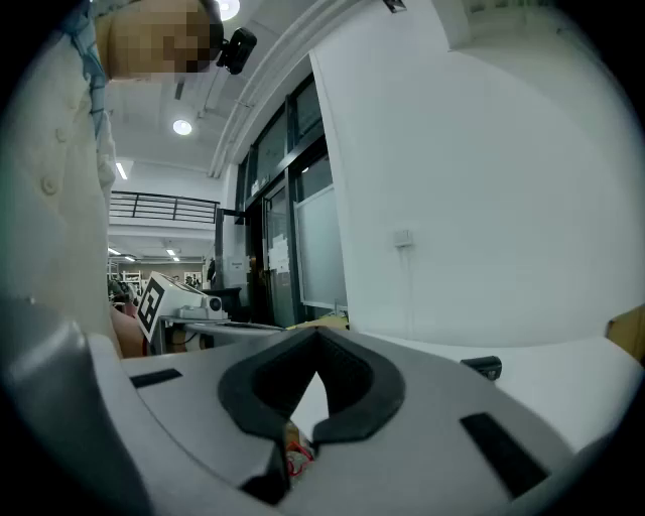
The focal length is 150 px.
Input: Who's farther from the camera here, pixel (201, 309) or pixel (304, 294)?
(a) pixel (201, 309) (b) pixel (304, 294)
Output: (b) pixel (304, 294)
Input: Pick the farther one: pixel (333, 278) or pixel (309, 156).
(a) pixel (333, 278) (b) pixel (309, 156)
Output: (b) pixel (309, 156)
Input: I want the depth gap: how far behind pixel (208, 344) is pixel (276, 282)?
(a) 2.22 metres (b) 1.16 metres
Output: (a) 2.22 metres
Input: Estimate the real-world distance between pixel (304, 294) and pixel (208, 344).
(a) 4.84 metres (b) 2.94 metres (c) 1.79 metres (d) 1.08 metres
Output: (c) 1.79 metres
